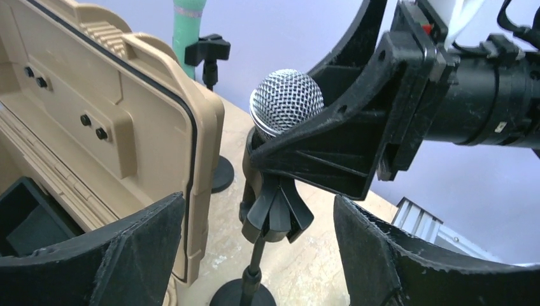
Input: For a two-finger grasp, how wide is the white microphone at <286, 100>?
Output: 45 mm.
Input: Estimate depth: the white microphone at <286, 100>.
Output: 169 mm.
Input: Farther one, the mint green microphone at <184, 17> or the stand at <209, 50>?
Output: The stand.
